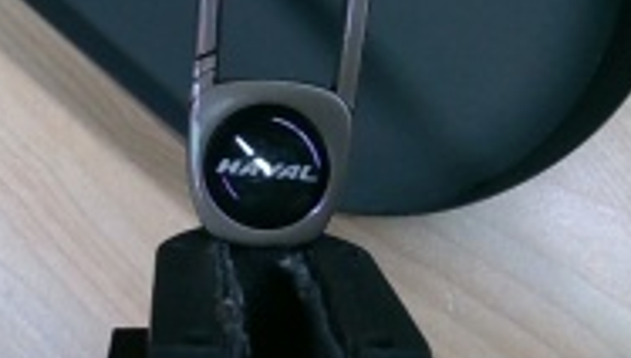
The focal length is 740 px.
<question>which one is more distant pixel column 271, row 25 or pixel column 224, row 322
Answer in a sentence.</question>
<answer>I'd go with pixel column 271, row 25.</answer>
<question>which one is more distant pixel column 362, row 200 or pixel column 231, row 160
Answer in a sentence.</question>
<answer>I'd go with pixel column 362, row 200.</answer>
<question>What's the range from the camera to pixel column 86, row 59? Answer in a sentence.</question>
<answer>I'd say 21.2 centimeters.</answer>
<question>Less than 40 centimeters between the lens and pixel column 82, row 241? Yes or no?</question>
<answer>yes</answer>
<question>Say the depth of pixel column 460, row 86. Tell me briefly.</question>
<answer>Estimated at 22.6 centimeters.</answer>
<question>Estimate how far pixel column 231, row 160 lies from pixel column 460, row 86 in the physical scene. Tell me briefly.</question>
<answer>Estimated: 15.1 centimeters.</answer>
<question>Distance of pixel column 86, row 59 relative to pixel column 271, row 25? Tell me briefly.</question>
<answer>roughly 5.5 centimeters</answer>
